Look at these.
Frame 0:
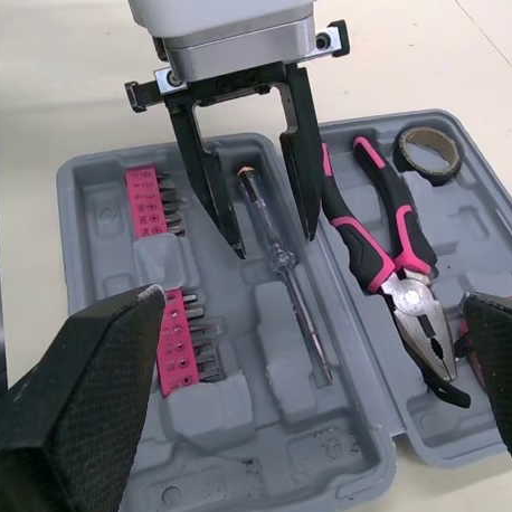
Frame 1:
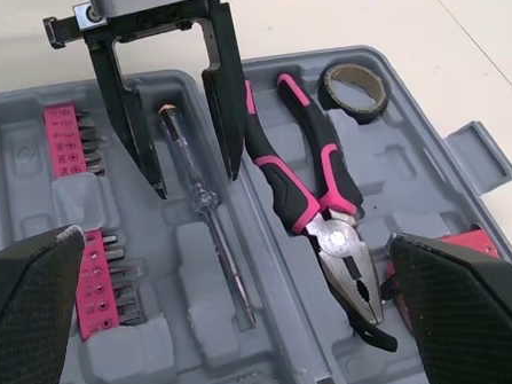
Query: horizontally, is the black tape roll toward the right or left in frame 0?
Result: right
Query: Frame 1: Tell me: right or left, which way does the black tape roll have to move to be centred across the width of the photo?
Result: left
